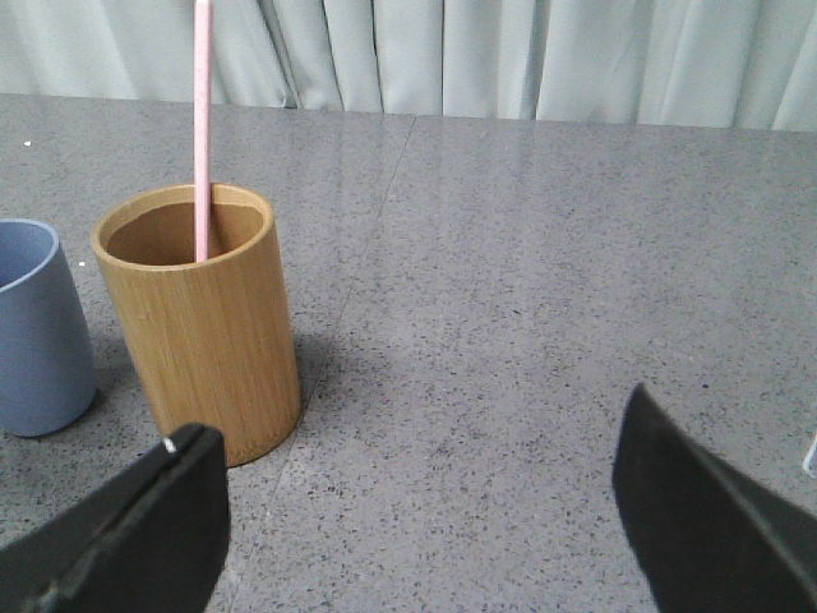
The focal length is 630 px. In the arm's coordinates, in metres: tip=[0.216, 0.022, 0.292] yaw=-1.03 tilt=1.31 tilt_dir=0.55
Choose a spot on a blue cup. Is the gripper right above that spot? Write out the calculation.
Blue cup: pixel (46, 358)
Spot straight below the gripper: below the picture
Error right in the picture ≈ -0.197 m
Error up in the picture ≈ 0.173 m
Picture right, in the arm's axes = (cos(yaw), sin(yaw)) = (cos(-1.03), sin(-1.03)) = (0.515, -0.857)
Picture up, in the arm's axes = (-sin(yaw), cos(yaw)) = (0.857, 0.515)
Move = error right * picture right + error up * picture up = -0.197 * (0.515, -0.857) + 0.173 * (0.857, 0.515) = (0.047, 0.258) m
New position = tip + move = (0.216, 0.022) + (0.047, 0.258) = (0.263, 0.280) m
Length of the move = sqrt(0.047^2 + 0.258^2) = 0.262 m
Lined up (within 0.02 m)? 0.262 >= 0.02, so no
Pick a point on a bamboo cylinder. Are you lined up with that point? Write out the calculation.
Bamboo cylinder: pixel (206, 325)
Spot straight below the gripper: below the picture
Error right in the picture ≈ -0.098 m
Error up in the picture ≈ 0.146 m
Picture right, in the arm's axes = (cos(yaw), sin(yaw)) = (cos(-1.03), sin(-1.03)) = (0.515, -0.857)
Picture up, in the arm's axes = (-sin(yaw), cos(yaw)) = (0.857, 0.515)
Move = error right * picture right + error up * picture up = -0.098 * (0.515, -0.857) + 0.146 * (0.857, 0.515) = (0.075, 0.159) m
New position = tip + move = (0.216, 0.022) + (0.075, 0.159) = (0.291, 0.181) m
Length of the move = sqrt(0.075^2 + 0.159^2) = 0.176 m
Lined up (within 0.02 m)? 0.176 >= 0.02, so no
